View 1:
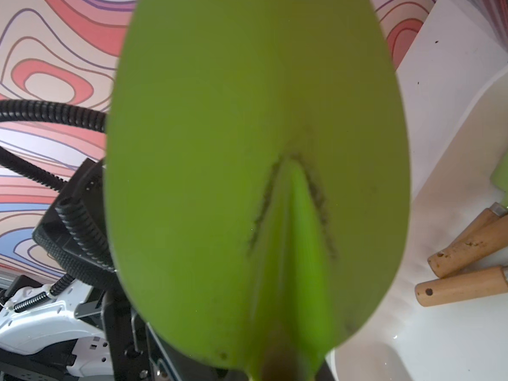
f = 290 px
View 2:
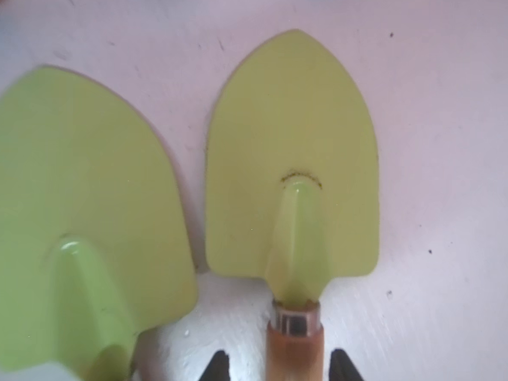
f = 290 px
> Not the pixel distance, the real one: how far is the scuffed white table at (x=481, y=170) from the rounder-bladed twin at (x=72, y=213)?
Roughly 0.185 m in a straight line.
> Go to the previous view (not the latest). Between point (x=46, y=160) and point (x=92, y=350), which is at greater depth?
It would be point (x=46, y=160).
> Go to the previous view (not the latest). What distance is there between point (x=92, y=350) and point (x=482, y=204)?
That's roughly 0.511 m.
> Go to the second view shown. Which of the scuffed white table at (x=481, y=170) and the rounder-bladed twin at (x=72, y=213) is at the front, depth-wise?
The rounder-bladed twin is nearer.
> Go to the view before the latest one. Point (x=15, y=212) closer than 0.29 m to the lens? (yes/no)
No.
